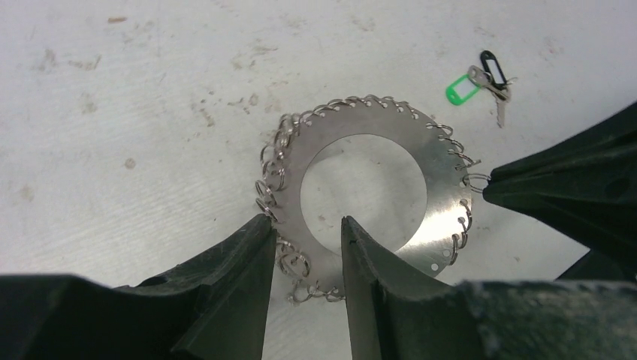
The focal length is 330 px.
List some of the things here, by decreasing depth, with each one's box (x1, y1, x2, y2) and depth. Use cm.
- black key tag: [480, 50, 507, 90], 35.2 cm
- silver key: [492, 88, 511, 128], 34.5 cm
- silver key: [467, 65, 509, 100], 34.2 cm
- green key tag: [445, 74, 480, 106], 33.0 cm
- metal plate with rings: [260, 100, 472, 296], 20.2 cm

